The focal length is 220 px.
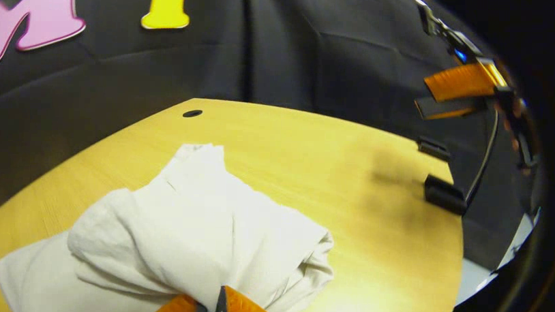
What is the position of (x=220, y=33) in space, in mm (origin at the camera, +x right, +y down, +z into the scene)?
(-132, -433, 553)

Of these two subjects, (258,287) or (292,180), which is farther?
(292,180)

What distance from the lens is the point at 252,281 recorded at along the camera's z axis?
0.119 metres

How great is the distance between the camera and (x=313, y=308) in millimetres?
128

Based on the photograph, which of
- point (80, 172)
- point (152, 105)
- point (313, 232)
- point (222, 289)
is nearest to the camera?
point (222, 289)

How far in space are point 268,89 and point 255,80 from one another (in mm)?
60

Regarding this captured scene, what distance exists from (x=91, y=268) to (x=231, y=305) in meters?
0.109

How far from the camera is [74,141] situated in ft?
0.971

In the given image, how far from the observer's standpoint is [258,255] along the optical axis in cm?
13.6

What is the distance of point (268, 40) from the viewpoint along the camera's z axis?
0.672 metres

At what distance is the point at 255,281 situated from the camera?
0.119 meters

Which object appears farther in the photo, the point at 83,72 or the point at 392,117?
the point at 392,117

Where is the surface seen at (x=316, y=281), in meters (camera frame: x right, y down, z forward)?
(0.037, 0.103, 0.139)

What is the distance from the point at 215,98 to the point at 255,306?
2.191 feet

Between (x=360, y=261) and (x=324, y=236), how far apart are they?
54 mm

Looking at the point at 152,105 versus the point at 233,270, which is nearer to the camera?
the point at 233,270

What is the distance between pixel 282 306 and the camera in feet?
0.382

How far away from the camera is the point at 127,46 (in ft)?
1.048

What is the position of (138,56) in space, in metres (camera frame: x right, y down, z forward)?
(-0.268, -0.265, 0.357)

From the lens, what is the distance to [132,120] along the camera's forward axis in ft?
1.386

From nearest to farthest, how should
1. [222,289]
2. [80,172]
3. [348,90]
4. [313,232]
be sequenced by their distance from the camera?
1. [222,289]
2. [313,232]
3. [80,172]
4. [348,90]

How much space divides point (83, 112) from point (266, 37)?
2.041 feet

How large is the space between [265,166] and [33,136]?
420 mm
